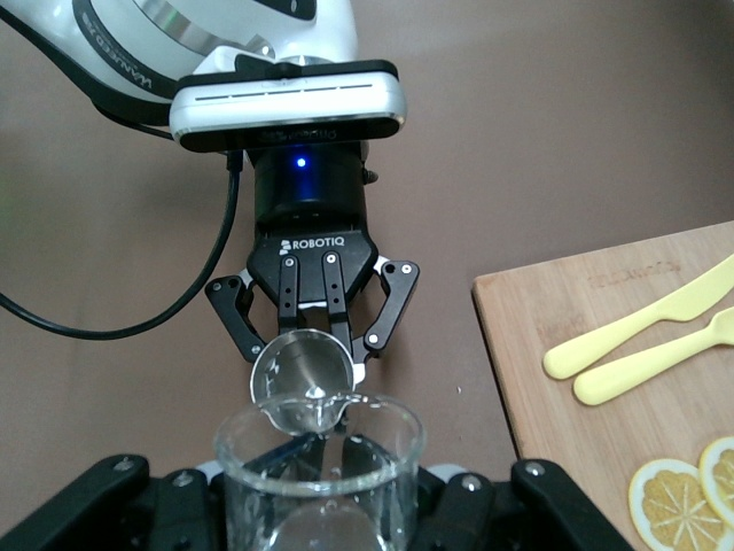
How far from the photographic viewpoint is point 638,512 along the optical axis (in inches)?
10.67

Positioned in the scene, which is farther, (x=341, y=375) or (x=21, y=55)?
(x=21, y=55)

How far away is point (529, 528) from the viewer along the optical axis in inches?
3.75

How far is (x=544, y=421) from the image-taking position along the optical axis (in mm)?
303

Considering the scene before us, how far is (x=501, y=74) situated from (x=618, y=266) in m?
0.244

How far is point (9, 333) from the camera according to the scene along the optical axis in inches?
16.68

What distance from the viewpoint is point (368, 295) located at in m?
0.380

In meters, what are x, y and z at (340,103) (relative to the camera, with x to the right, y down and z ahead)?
(-0.013, -0.077, 0.197)

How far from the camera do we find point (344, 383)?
8.34 inches

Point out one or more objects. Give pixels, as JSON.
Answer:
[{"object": "clear glass tumbler", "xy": [319, 481]}]

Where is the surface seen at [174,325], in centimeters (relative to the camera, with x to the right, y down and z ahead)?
(-17.6, 4.3, 39.9)

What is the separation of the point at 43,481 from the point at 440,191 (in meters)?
0.418

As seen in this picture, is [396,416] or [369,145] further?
[369,145]

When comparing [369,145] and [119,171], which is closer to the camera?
[369,145]

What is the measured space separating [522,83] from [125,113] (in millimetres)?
371

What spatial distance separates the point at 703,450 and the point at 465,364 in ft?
0.522

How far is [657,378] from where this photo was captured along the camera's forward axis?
303 mm

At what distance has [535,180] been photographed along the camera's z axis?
40.3 centimetres
